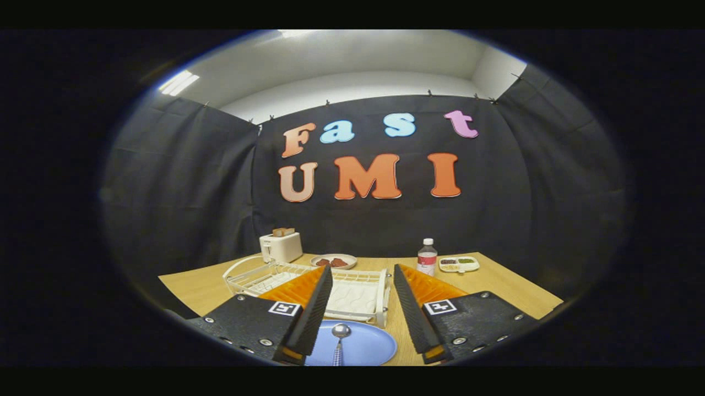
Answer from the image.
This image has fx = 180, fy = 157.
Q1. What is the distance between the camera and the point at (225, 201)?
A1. 1003 millimeters

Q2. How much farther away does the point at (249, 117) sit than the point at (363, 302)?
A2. 979 millimeters

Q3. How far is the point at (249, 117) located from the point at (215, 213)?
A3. 1200 millimeters

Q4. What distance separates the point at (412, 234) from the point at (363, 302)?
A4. 550 millimeters

